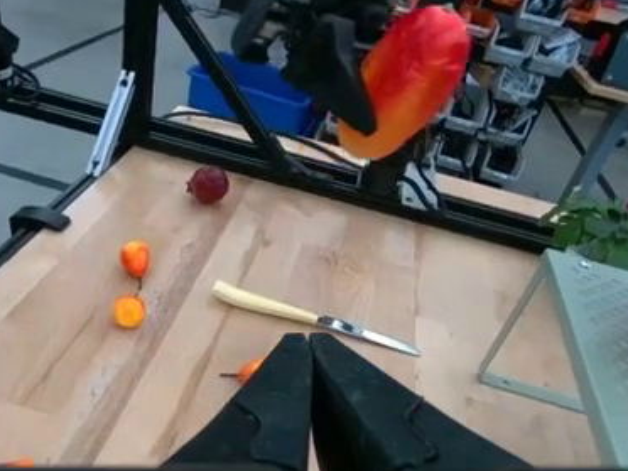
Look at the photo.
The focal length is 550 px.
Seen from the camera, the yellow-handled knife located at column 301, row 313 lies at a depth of 549 millimetres.
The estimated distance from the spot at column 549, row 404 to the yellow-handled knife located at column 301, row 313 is 251 millimetres.
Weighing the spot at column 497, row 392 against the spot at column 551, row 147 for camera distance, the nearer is the spot at column 497, row 392.
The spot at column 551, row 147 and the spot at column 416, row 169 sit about 3285 millimetres from each other.
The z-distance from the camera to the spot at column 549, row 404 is 540 millimetres.
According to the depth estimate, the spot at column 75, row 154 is 2350 millimetres from the camera.
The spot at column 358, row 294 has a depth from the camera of 612 millimetres.
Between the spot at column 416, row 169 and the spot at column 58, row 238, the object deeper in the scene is the spot at column 416, row 169.
